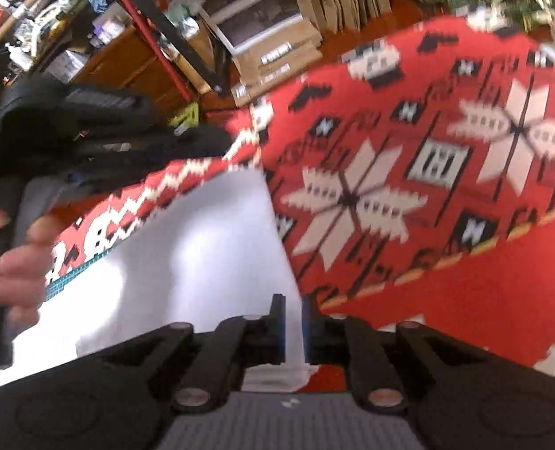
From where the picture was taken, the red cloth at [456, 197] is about 17.2 centimetres away.
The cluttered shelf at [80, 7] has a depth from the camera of 93.4 centimetres.
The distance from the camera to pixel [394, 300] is 16.8 centimetres.
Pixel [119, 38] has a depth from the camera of 109.7 centimetres.
